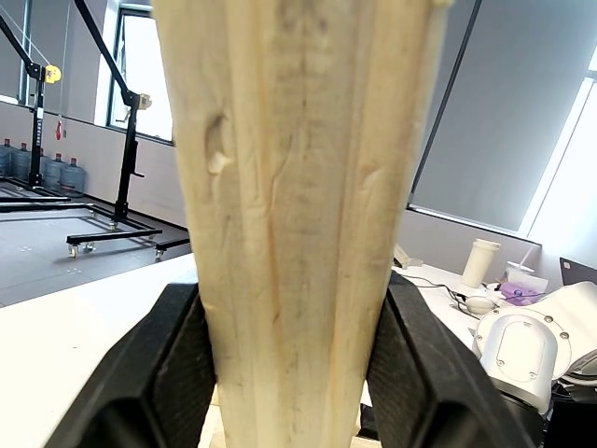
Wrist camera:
Taking depth into account, the point at (x=260, y=171) and the point at (x=325, y=396) are 0.062 m apart.
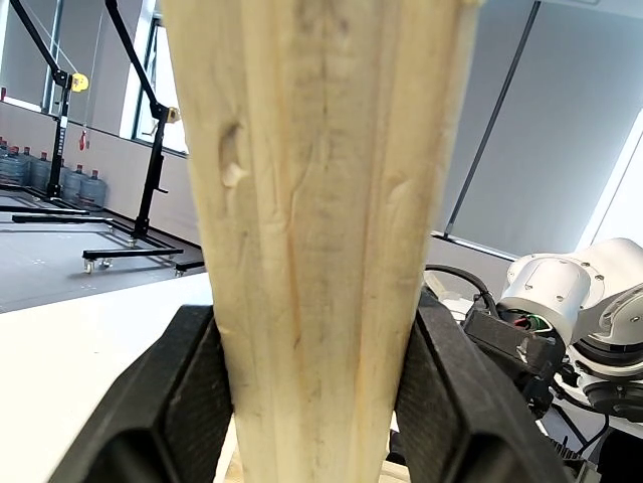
Taking depth into account, the point at (x=372, y=407) and the point at (x=298, y=311) are 0.033 m apart.
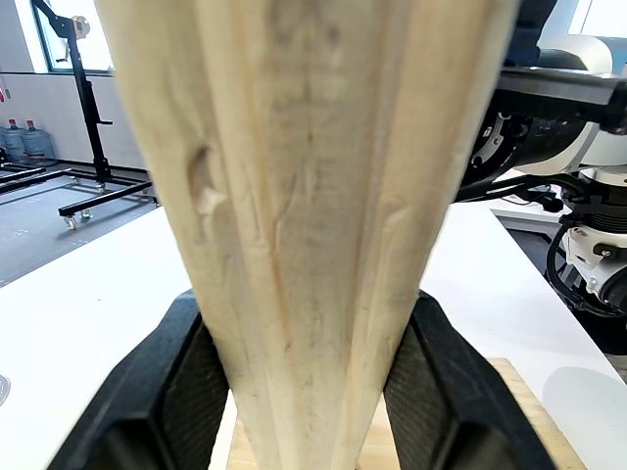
Taking depth into account, the point at (x=326, y=386) and the point at (x=376, y=360) are 0.014 m apart.
